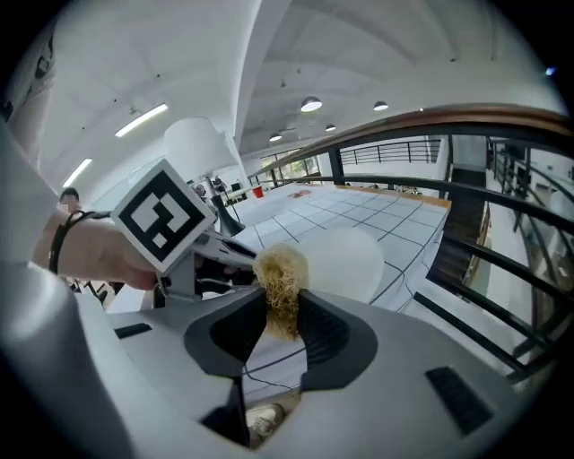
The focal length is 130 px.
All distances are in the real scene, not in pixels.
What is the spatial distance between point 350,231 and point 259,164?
642.2cm

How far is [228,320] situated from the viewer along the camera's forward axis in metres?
0.06

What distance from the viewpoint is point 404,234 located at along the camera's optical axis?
190mm

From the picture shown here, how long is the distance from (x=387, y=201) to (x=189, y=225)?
420mm

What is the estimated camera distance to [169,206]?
79mm

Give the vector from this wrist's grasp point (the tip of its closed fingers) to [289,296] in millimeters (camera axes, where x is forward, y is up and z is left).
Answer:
(-11, 0, -10)

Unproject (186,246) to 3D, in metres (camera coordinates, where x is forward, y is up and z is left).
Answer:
(0.086, -0.015, 0.072)

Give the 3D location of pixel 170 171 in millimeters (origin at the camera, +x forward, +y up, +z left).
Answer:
(78, 40, 84)

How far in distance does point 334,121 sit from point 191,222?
721.0cm

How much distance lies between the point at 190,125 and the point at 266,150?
21.224 feet

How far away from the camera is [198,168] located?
26.7 centimetres

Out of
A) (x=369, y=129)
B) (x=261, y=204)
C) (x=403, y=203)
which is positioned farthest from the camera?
(x=261, y=204)

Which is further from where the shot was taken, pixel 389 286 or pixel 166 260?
pixel 389 286

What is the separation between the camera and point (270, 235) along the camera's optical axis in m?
0.34

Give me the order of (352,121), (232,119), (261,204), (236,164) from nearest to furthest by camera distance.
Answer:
1. (236,164)
2. (261,204)
3. (232,119)
4. (352,121)

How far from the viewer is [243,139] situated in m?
4.71

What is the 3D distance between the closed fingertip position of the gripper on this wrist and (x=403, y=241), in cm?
21.2

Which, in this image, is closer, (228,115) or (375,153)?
(228,115)

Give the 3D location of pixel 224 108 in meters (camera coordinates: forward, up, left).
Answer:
(2.579, 2.954, 1.518)

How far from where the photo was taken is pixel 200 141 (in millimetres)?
269

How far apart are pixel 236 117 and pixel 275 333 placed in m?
3.10

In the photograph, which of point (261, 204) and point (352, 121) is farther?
point (352, 121)

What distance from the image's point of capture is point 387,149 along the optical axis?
4.30 metres

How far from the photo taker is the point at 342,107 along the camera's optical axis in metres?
4.25

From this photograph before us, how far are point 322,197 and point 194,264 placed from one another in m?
0.48

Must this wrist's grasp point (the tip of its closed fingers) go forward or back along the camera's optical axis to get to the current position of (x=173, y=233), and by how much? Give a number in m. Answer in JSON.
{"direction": "back", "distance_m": 0.025}

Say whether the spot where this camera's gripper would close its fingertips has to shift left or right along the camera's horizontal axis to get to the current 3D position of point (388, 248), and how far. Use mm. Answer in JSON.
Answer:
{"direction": "right", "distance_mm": 167}
